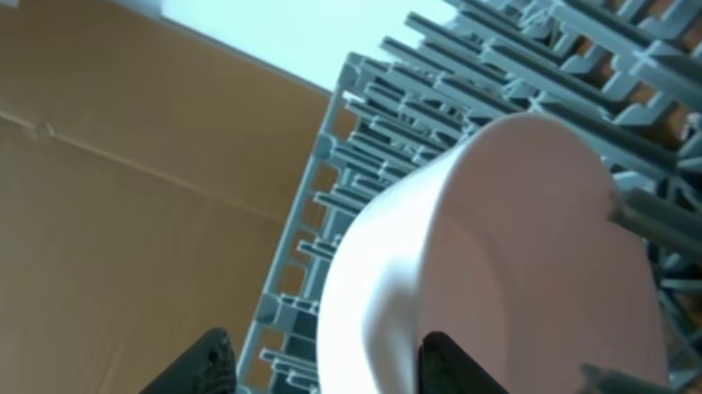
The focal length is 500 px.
distance camera to point (10, 31) (m): 0.639
the bowl seen at (478, 286) camera depth (m): 0.160
depth reading for point (289, 189) (m): 0.761
